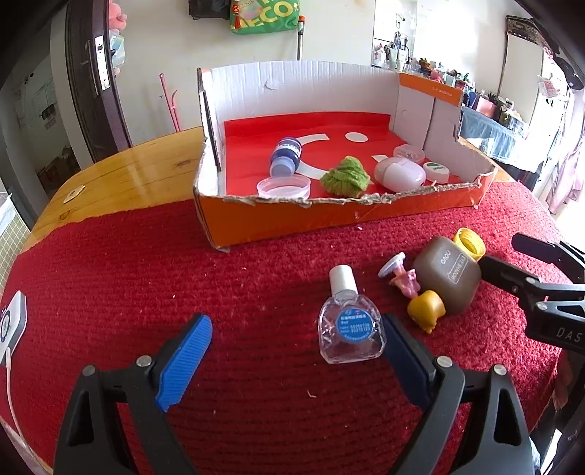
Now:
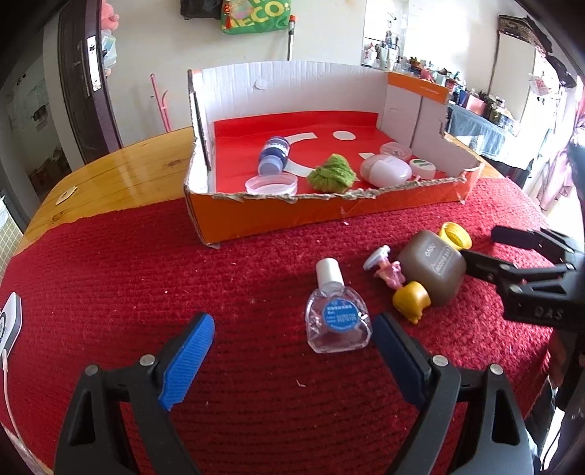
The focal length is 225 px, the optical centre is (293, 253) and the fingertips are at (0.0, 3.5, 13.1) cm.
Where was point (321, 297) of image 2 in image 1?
[335, 305]
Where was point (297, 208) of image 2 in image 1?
[311, 212]
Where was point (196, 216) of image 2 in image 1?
[206, 219]
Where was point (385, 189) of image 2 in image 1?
[402, 194]
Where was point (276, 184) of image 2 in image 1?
[289, 186]
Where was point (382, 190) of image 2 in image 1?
[399, 195]
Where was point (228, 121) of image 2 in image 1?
[239, 120]
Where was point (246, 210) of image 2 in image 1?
[258, 213]
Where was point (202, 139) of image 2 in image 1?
[212, 138]
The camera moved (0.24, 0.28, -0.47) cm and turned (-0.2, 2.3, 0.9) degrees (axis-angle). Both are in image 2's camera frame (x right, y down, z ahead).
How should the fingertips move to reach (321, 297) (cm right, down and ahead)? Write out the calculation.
Match in image 1: (335, 305)
Lens distortion: small
Without the rotation = (335, 305) rotated by (0.2, -2.3, -0.9) degrees = (326, 303)
Disparity in y = 303 − 297 = 6 px, too small to triangulate
Depth by eye ≈ 11.7 cm
Right of the camera = (x − centre x) × depth ÷ focal length = (321 − 293) × 11.7 ÷ 225 = 1.5 cm
Down from the camera = (y − centre y) × depth ÷ focal length = (297 − 253) × 11.7 ÷ 225 = 2.3 cm
From the fingertips = (right, down, depth) − fingertips = (1.5, 2.3, 11.7) − (0.0, 3.5, 13.1) = (1.5, -1.2, -1.4) cm
Would closing now pinch that exact spot? maybe
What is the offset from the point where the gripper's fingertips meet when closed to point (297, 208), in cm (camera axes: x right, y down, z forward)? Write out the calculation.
Match in image 1: (311, 212)
Lens distortion: small
Without the rotation = (311, 212) rotated by (0.2, -2.3, -0.9) degrees = (301, 211)
Disparity in x = 301 − 297 = 4 px, too small to triangulate
Depth by eye ≈ 13.4 cm
Right of the camera = (x − centre x) × depth ÷ focal length = (297 − 293) × 13.4 ÷ 225 = 0.2 cm
Down from the camera = (y − centre y) × depth ÷ focal length = (208 − 253) × 13.4 ÷ 225 = -2.7 cm
From the fingertips = (right, down, depth) − fingertips = (0.2, -2.7, 13.4) − (0.0, 3.5, 13.1) = (0.2, -6.2, 0.3) cm
Would closing now pinch that exact spot? no
